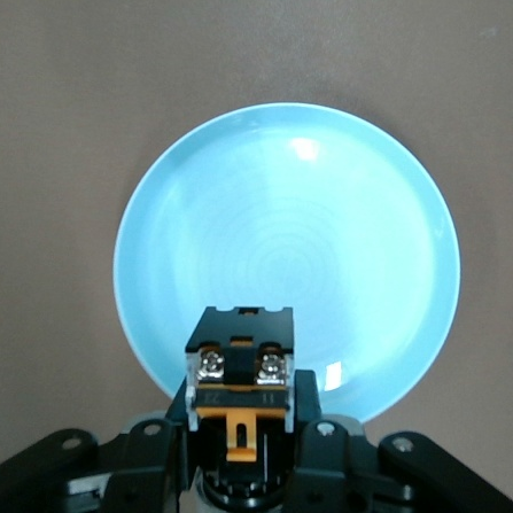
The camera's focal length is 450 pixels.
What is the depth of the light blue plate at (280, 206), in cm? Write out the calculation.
Actual size ≈ 18.5 cm
Opposite edges: (118, 234), (459, 279)
Size in the image = √((459 - 118)² + (279 - 234)²) = 344 px
Depth = focal length · actual size / size in the image = 450 · 18.5 / 344 = 24.2 cm
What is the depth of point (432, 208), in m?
0.241
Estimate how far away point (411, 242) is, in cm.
24.9
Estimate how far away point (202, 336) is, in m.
0.124
